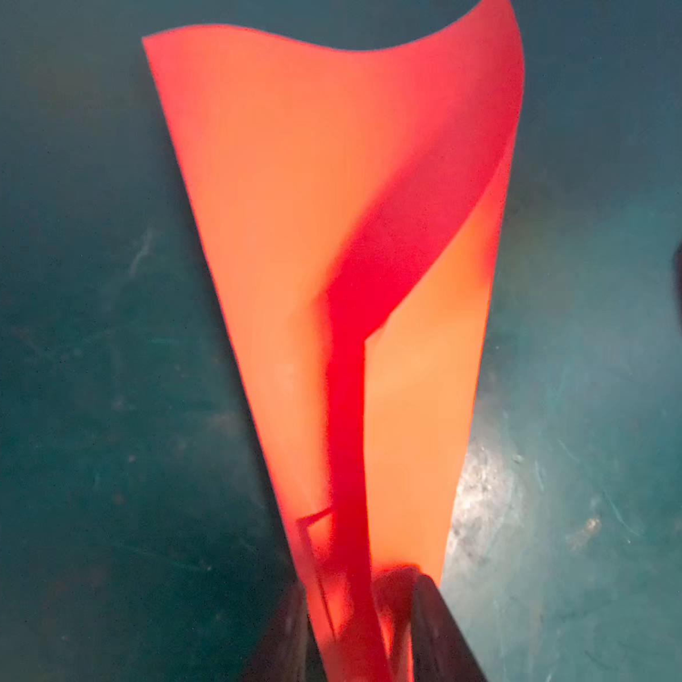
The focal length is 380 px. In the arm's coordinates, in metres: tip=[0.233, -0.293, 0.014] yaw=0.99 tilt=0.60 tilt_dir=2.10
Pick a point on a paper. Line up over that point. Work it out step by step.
Paper: at (344, 154)
Going straight down, the gripper lands at: (355, 566)
Gap right in the picture ~ -0.003 m
Gap up in the picture ~ 0.100 m
Picture right, in the arm's axes = (cos(yaw), sin(yaw)) = (cos(0.99), sin(0.99)) = (0.549, 0.836)
Picture up, in the arm's axes = (-sin(yaw), cos(yaw)) = (-0.836, 0.549)
Move = gap right * picture right + gap up * picture up = -0.003 * (0.549, 0.836) + 0.100 * (-0.836, 0.549) = (-0.085, 0.052) m
Goal = tip + move = (0.233, -0.293) + (-0.085, 0.052) = (0.148, -0.241) m
Length of the move = sqrt((-0.085)**2 + 0.052**2) = 0.100 m
Lined up already (within 0.02 m)? 0.100 >= 0.02, so no
